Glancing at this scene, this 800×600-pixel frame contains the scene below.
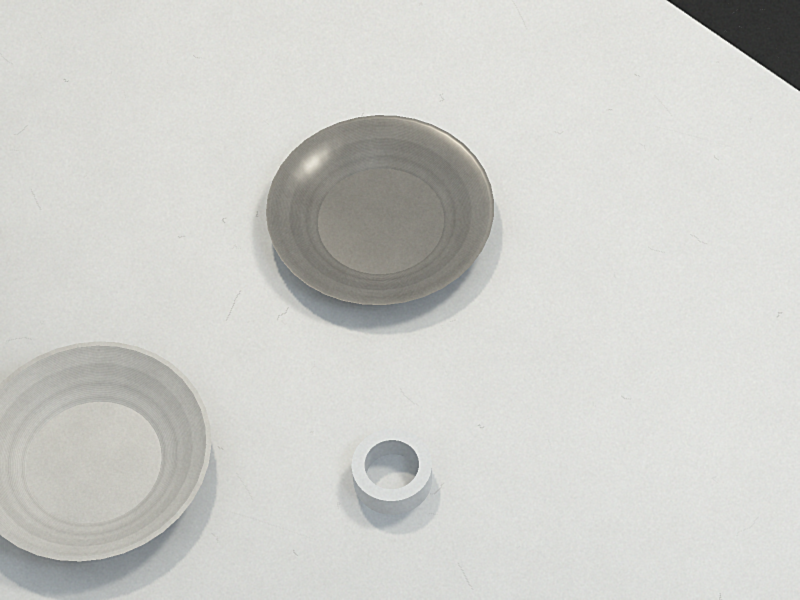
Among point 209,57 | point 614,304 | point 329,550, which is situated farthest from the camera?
point 209,57

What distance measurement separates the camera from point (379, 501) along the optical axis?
1111 mm

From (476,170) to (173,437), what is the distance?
261 millimetres

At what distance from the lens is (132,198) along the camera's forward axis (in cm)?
124.5

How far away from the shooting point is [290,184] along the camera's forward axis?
1.229 m

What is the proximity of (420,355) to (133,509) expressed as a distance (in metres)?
0.198

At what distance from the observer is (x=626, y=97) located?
127.6cm

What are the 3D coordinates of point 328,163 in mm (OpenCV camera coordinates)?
(-46, -88, 1242)

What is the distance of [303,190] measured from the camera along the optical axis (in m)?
1.231

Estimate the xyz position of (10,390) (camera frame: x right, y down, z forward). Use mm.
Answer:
(-234, 54, 1152)

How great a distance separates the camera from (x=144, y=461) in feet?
3.747

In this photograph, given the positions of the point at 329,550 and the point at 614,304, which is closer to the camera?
the point at 329,550

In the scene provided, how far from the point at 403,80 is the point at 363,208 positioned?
4.29 inches

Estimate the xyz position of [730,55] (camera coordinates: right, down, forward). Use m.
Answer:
(0.223, -0.165, 1.291)

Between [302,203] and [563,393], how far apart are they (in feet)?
0.691

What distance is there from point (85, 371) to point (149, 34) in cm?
27.3

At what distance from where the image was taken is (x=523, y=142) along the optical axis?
1259mm

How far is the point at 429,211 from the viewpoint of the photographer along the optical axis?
122.8 centimetres

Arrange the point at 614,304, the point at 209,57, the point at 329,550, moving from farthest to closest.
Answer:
the point at 209,57
the point at 614,304
the point at 329,550

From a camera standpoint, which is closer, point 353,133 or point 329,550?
point 329,550

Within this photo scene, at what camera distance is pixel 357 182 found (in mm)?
1242

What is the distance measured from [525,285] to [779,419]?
17.8 cm
